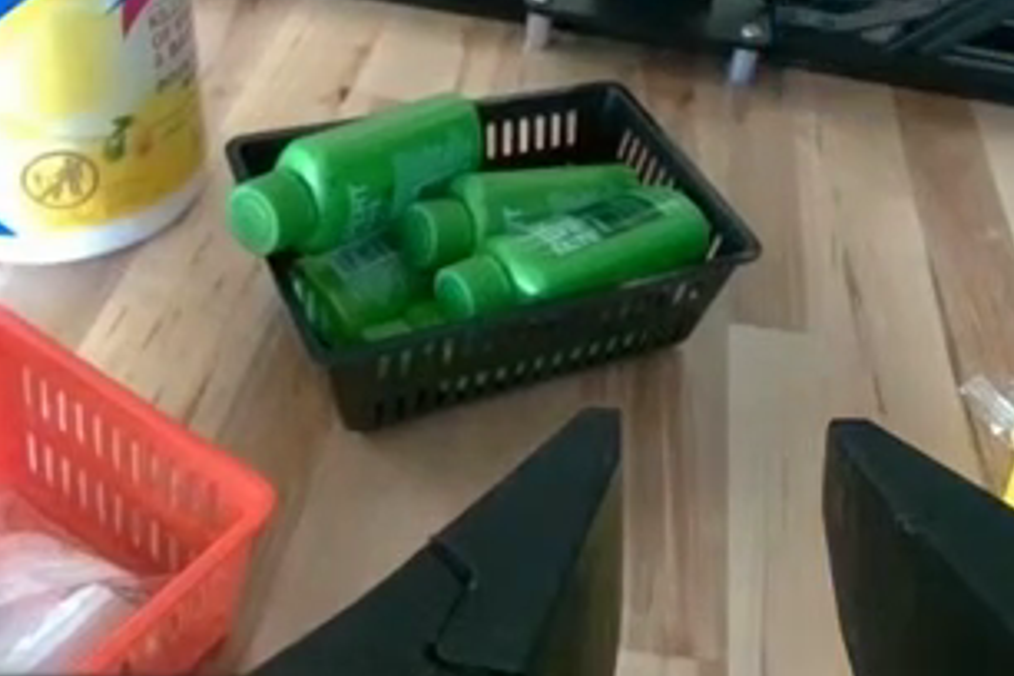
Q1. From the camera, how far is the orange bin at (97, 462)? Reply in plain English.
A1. I'd say 0.292 metres.

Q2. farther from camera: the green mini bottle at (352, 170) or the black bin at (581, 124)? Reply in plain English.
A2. The black bin is further.

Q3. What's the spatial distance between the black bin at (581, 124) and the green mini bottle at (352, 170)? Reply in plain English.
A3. roughly 0.120 metres

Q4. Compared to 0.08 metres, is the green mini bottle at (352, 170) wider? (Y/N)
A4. N.

